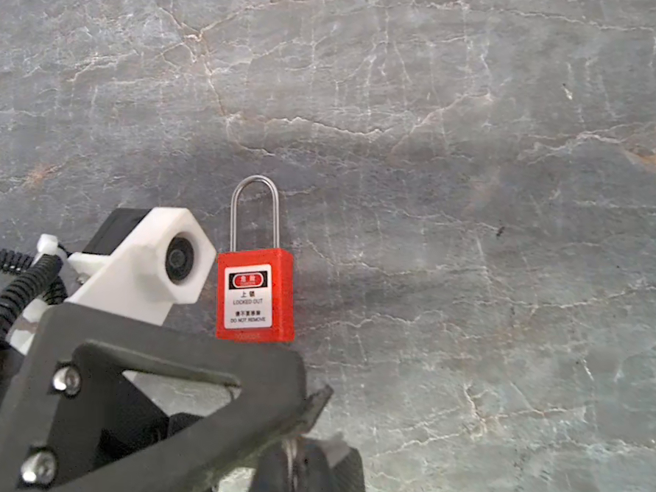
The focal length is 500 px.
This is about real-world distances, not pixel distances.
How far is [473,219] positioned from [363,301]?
69 millimetres

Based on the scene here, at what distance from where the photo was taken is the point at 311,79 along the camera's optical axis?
296 mm

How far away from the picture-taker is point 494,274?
25.3 cm

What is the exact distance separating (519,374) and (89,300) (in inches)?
7.57

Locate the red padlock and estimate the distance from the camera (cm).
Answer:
(257,296), 26.3 cm

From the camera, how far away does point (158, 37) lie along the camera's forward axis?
33.3cm

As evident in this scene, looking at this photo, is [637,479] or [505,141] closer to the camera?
[637,479]

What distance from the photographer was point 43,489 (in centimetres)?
11.6

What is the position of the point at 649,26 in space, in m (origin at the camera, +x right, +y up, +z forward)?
(0.159, 0.104, 0.252)

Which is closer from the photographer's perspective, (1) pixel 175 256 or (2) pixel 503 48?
(1) pixel 175 256

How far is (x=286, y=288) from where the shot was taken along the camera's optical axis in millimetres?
266

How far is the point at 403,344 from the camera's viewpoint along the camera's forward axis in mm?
260

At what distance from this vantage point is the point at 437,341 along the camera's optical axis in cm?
25.6

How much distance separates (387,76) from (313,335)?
143 mm

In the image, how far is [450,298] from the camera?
0.257m

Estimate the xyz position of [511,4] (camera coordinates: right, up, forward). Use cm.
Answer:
(10.0, 12.6, 27.1)

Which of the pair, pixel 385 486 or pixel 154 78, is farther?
pixel 154 78

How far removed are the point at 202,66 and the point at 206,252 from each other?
0.153m
